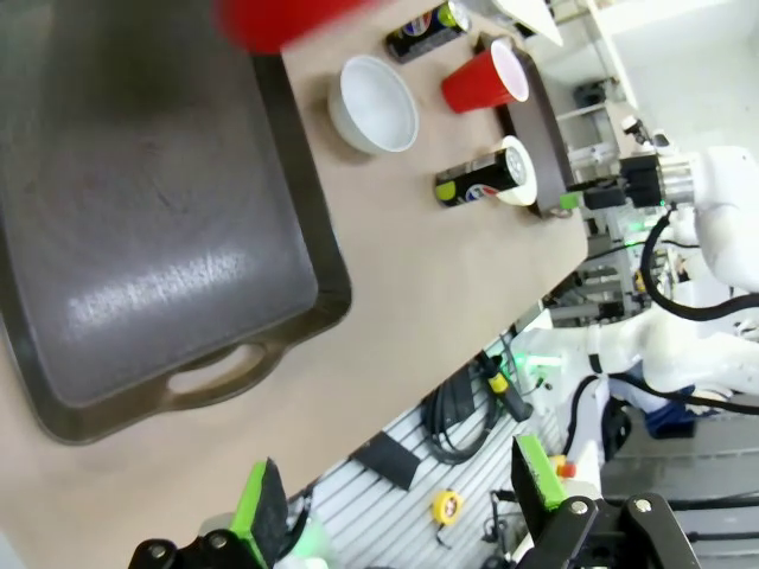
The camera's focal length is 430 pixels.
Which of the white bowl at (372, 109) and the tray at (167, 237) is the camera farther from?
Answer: the white bowl
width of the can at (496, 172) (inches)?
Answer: 1.8 inches
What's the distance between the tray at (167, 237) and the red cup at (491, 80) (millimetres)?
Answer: 469 millimetres
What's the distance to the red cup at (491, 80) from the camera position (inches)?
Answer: 21.0 inches
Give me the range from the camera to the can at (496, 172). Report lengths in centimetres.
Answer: 48.3 centimetres
